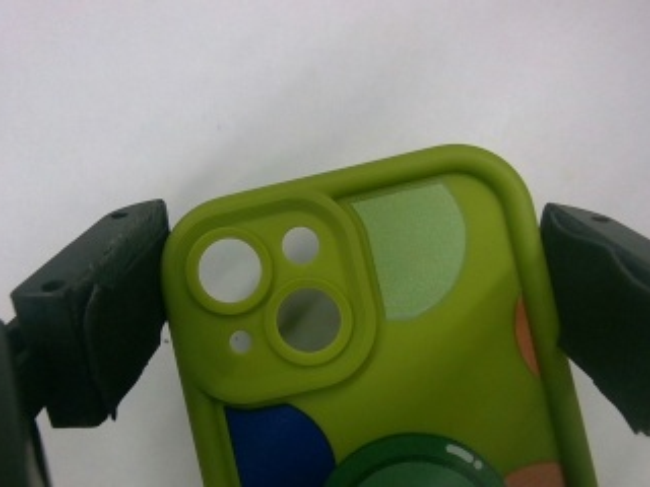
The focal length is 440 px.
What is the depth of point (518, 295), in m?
0.085
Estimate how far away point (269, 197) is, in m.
0.084
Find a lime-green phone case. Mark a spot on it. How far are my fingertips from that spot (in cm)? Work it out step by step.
Where the fingertips would meet: pixel (359, 251), depth ≈ 11.2 cm
Lime-green phone case: pixel (372, 366), depth ≈ 8.6 cm
Ahead = object depth - fingertip depth = 8.6 - 11.2 = -2.6 cm
Right of the fingertips ≈ 0.0 cm
Down from the fingertips ≈ 2.2 cm
Straight-line distance = √(ahead² + right² + down²) = √((-2.6)² + 0.0² + 2.2²) = 3.4 cm
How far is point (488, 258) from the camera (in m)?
0.086
